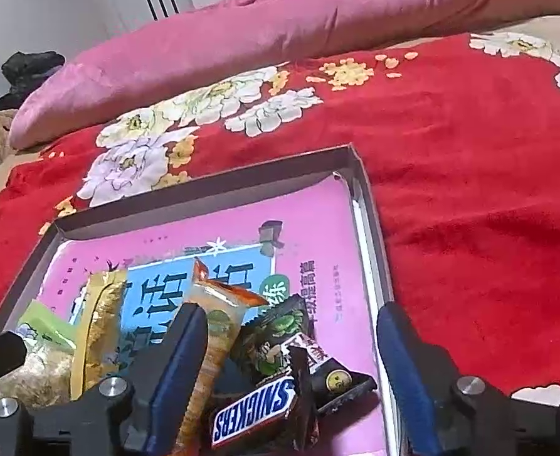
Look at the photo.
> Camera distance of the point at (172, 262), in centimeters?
28.7 cm
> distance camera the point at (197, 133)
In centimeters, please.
40.9 cm
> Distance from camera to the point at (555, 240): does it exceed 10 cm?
yes
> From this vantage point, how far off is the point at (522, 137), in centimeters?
25.6 cm
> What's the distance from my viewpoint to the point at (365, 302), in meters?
0.208 m
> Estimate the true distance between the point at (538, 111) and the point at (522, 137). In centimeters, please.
5.0 cm
